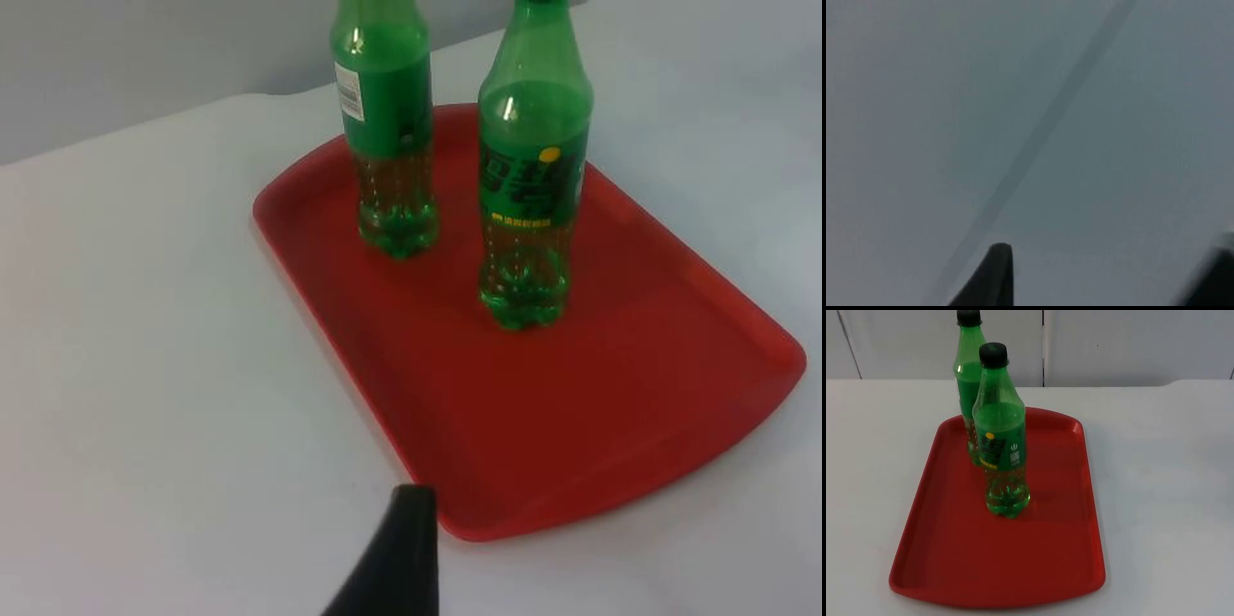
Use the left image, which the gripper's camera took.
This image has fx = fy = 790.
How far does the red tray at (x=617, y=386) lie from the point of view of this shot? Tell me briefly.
Roughly 49.9 centimeters from the viewpoint.

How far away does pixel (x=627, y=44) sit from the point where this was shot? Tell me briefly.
The camera is 78.6 centimeters from pixel (x=627, y=44).

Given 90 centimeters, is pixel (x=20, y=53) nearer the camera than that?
Yes.

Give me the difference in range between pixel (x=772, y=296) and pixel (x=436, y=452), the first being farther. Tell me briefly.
I'd say 7.6 centimeters.

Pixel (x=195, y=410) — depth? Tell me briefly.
It's about 50.7 centimeters away.

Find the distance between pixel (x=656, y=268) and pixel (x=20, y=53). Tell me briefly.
About 52.5 centimeters apart.

